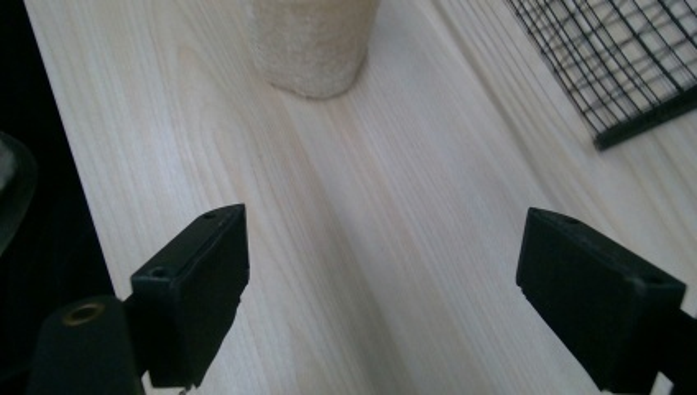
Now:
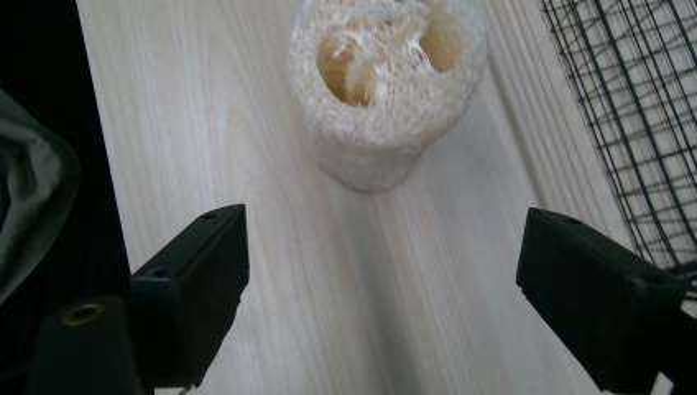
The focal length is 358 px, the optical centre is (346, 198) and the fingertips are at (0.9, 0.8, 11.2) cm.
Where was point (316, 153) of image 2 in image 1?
[263, 59]
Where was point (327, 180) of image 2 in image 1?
[280, 94]
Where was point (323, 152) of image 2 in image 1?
[268, 51]
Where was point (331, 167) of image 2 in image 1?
[280, 70]
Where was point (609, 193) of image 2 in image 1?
[547, 71]
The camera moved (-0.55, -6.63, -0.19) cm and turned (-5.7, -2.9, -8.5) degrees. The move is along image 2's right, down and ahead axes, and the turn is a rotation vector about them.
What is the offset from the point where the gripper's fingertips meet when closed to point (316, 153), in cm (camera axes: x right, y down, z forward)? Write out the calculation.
Match in image 1: (263, 59)
Lens distortion: small
With the camera's turn undone = (263, 59) rotated by (5.7, 2.9, 8.5) degrees = (303, 8)
Shift in y = 8 − 153 = -145 px
Pixels from centre = 8 − 198 = -190 px
Depth = (focal length × move down − pixels from centre × move ahead) ÷ shift = (358 × (-6.63) − (-190) × (-0.19)) ÷ (-145) = (-2373.54 − 36.1) ÷ (-145) = -2409.64 ÷ (-145) = 16.6 cm
Right of the camera = (x − centre x) × depth ÷ focal length = (316 − 346) × 16.6 ÷ 358 = -1.4 cm
Down from the camera = (y − centre y) × depth ÷ focal length = (153 − 198) × 16.6 ÷ 358 = -2.1 cm
Offset = (right, down, depth) − fingertips = (-1.4, -2.1, 16.6) − (0.9, 0.8, 11.2) = (-2.3, -2.9, 5.4) cm
Between the fingers? no
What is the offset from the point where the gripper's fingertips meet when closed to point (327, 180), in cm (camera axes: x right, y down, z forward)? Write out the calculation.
Match in image 1: (280, 94)
Lens distortion: small
With the camera's turn undone = (280, 94) rotated by (5.7, 2.9, 8.5) degrees = (316, 47)
Shift in y = 47 − 180 = -133 px
Pixels from centre = 47 − 198 = -151 px
Depth = (focal length × move down − pixels from centre × move ahead) ÷ shift = (358 × (-6.63) − (-151) × (-0.19)) ÷ (-133) = (-2373.54 − 28.69) ÷ (-133) = -2402.23 ÷ (-133) = 18.1 cm
Right of the camera = (x − centre x) × depth ÷ focal length = (327 − 346) × 18.1 ÷ 358 = -1.0 cm
Down from the camera = (y − centre y) × depth ÷ focal length = (180 − 198) × 18.1 ÷ 358 = -0.9 cm
Offset = (right, down, depth) − fingertips = (-1.0, -0.9, 18.1) − (0.9, 0.8, 11.2) = (-1.9, -1.7, 6.9) cm
Between the fingers? no
